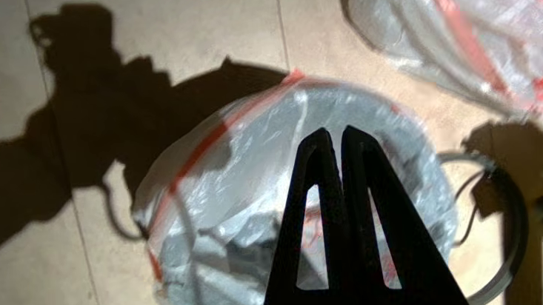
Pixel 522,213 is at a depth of 73.8 centimeters.
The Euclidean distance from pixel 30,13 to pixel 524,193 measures 75.5 centimeters.
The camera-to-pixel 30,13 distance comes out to 59.4 centimeters.
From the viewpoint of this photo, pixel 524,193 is 75.4 centimeters away.
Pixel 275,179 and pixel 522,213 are 47.2 centimeters apart.
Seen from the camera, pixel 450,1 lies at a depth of 53.8 centimeters.
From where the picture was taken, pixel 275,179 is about 48.5 centimeters away.
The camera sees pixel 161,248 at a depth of 35.9 centimeters.
